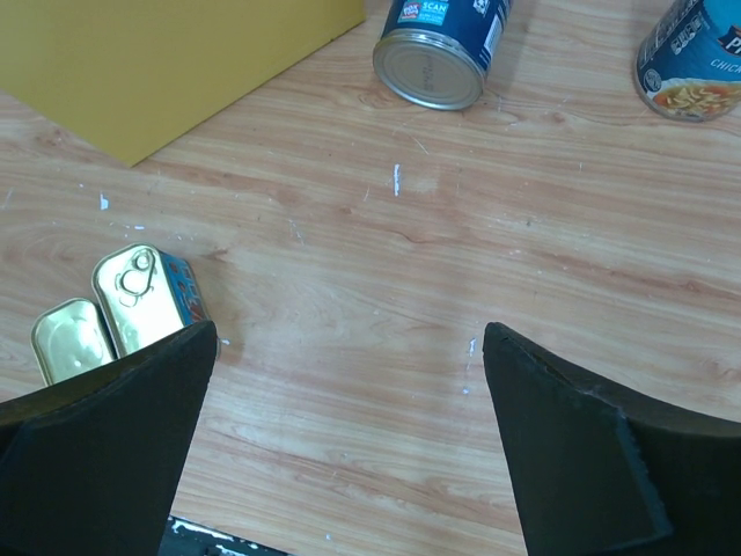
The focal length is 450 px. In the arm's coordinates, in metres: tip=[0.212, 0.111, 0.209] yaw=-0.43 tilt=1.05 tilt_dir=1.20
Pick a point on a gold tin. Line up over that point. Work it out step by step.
Gold tin: at (71, 342)
Where the gripper would land: (387, 346)
Error right in the image ≈ -0.224 m
Error up in the image ≈ 0.003 m
Image right, in the arm's axes = (cos(yaw), sin(yaw)) = (cos(-0.43), sin(-0.43)) = (0.909, -0.417)
Image up, in the arm's axes = (-sin(yaw), cos(yaw)) = (0.417, 0.909)
Move = error right · image right + error up · image up = -0.224 · (0.909, -0.417) + 0.003 · (0.417, 0.909) = (-0.202, 0.096) m
New position = tip + move = (0.212, 0.111) + (-0.202, 0.096) = (0.010, 0.207) m
Length of the move = √((-0.202)² + 0.096²) = 0.224 m
Lined up already (within 0.02 m)? 0.224 ≥ 0.02, so no
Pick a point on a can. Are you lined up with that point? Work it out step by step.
Can: at (433, 52)
Where the gripper would land: (387, 346)
Error right in the image ≈ 0.037 m
Error up in the image ≈ 0.190 m
Image right, in the arm's axes = (cos(yaw), sin(yaw)) = (cos(-0.43), sin(-0.43)) = (0.909, -0.417)
Image up, in the arm's axes = (-sin(yaw), cos(yaw)) = (0.417, 0.909)
Move = error right · image right + error up · image up = 0.037 · (0.909, -0.417) + 0.190 · (0.417, 0.909) = (0.113, 0.157) m
New position = tip + move = (0.212, 0.111) + (0.113, 0.157) = (0.325, 0.268) m
Length of the move = √(0.113² + 0.157²) = 0.193 m
Lined up (within 0.02 m)? 0.193 ≥ 0.02, so no
